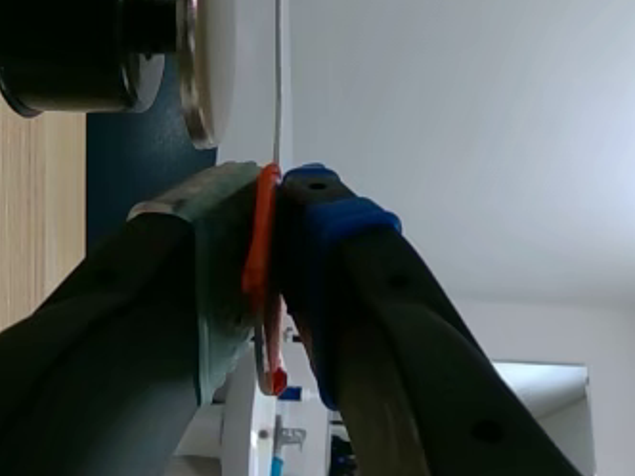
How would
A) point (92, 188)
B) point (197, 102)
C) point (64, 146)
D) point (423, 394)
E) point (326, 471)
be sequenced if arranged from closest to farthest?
point (423, 394)
point (197, 102)
point (64, 146)
point (92, 188)
point (326, 471)

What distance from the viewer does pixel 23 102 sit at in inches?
5.80

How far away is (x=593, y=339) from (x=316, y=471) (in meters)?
1.015

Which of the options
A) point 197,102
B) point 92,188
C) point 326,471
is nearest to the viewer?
point 197,102

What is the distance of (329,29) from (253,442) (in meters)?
1.323

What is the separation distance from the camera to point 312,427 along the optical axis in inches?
97.12

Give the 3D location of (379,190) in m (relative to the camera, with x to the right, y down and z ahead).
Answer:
(0.156, -0.122, 1.878)

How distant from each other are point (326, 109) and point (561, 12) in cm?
52.8

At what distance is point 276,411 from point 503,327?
807 millimetres

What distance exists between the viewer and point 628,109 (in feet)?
4.852

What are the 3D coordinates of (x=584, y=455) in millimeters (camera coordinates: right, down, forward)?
(859, 700, 2440)

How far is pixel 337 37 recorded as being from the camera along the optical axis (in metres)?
1.340

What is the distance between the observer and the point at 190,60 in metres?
0.131

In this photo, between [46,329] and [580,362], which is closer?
[46,329]

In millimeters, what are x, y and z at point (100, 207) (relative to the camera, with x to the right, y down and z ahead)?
(-166, -24, 581)

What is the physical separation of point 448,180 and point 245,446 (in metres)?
0.987

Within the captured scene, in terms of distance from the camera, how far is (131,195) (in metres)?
0.588

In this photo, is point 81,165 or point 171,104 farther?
point 171,104

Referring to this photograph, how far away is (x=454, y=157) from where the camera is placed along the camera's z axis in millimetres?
1706

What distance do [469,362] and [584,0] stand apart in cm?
127.3

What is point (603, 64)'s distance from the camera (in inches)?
53.37

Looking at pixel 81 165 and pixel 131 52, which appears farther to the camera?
pixel 81 165

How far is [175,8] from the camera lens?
0.430ft
